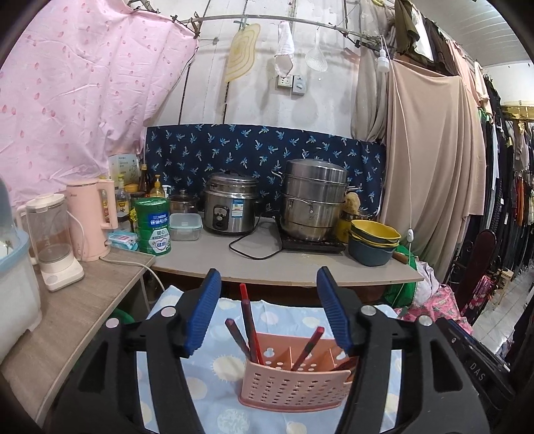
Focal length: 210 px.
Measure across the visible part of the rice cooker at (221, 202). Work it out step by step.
Physical size ≈ 22.5 cm
Edges: (204, 201), (254, 206)
Apparent size = sqrt((254 - 204)^2 + (206 - 201)^2) = 50 px
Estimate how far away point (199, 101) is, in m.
1.07
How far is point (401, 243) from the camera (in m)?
1.15
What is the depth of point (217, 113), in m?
1.10
